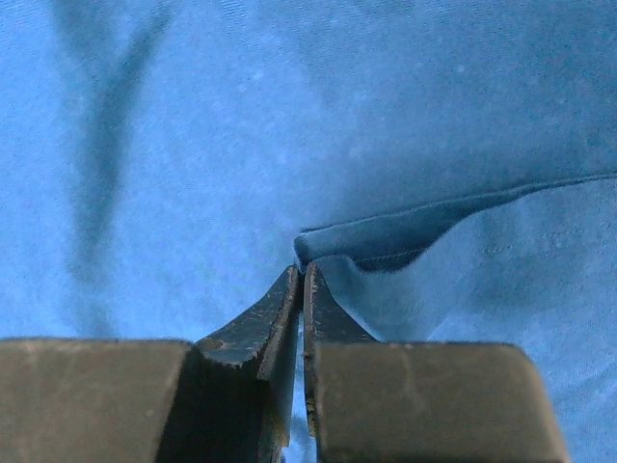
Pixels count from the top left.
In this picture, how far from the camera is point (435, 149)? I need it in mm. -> Somewhere near 129 millimetres.
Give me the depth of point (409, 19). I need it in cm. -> 11.6 centimetres, roughly.
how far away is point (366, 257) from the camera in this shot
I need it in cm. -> The camera is 14.0 centimetres from point (366, 257).
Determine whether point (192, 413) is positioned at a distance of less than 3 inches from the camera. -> yes
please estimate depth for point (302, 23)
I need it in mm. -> Looks like 118 millimetres.
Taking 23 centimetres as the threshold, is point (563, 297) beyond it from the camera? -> no
